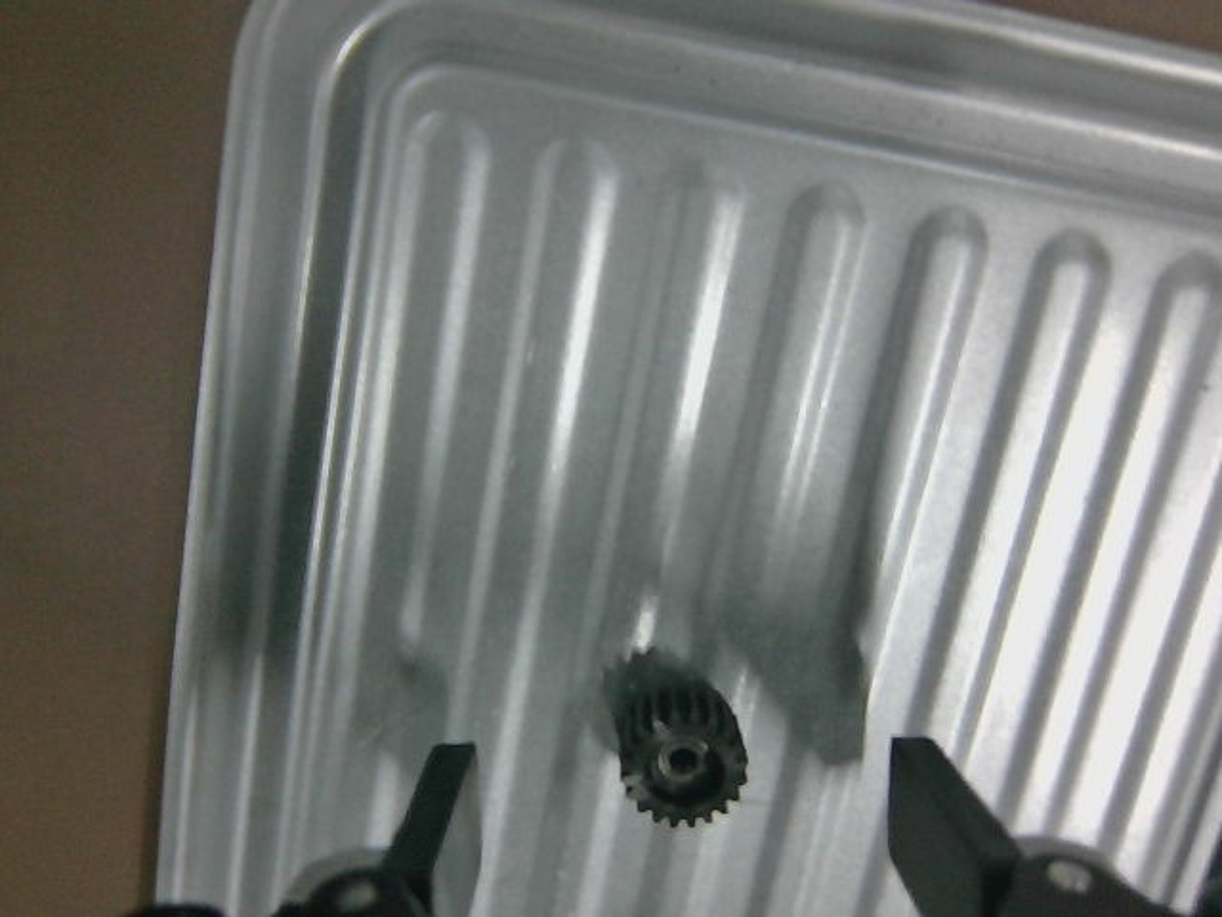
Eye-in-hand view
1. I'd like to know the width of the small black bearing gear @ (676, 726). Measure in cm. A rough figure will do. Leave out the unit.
2
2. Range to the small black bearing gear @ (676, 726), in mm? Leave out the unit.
147
